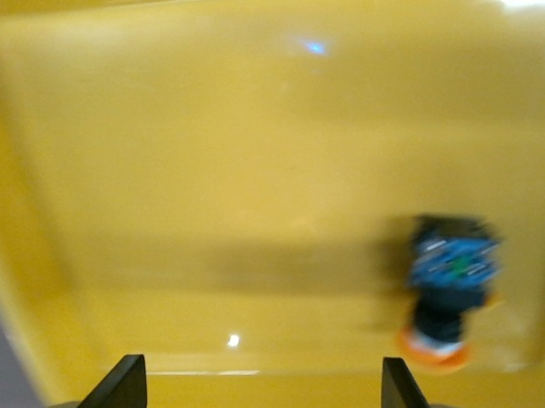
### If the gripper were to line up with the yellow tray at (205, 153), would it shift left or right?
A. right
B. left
B

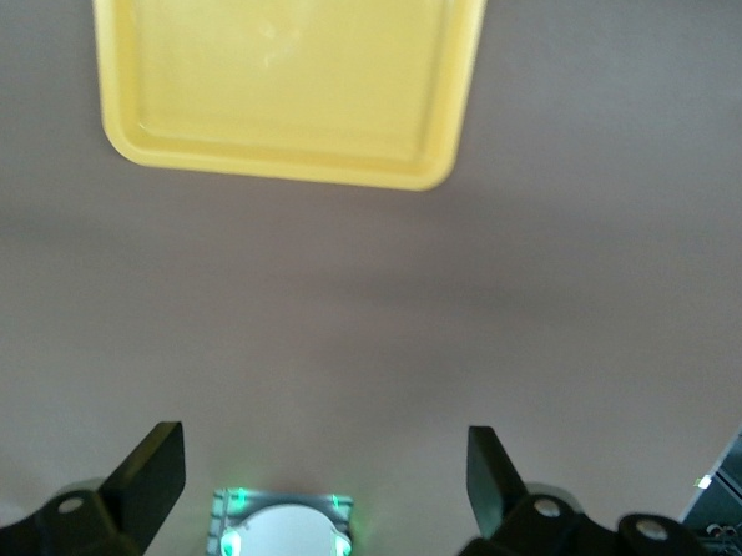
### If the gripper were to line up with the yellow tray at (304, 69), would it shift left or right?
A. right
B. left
B

